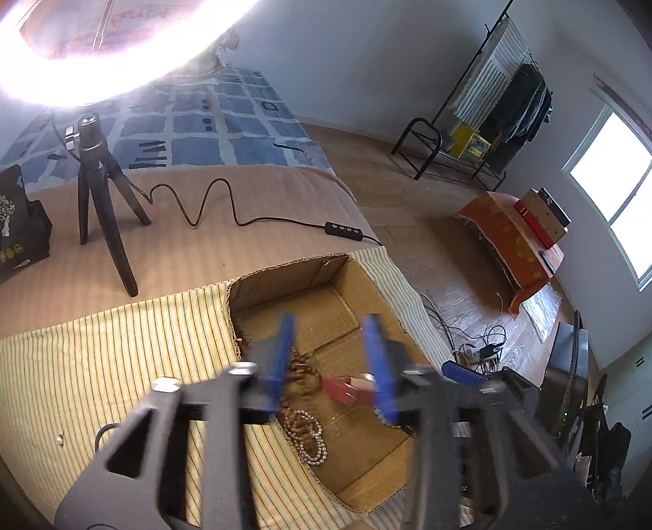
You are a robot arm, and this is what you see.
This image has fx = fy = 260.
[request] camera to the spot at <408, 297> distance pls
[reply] about 41.3 cm
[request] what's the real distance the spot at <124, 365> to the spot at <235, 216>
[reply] about 26.9 cm
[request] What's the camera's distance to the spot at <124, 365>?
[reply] about 19.2 cm
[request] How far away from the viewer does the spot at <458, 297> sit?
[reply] about 103.9 cm
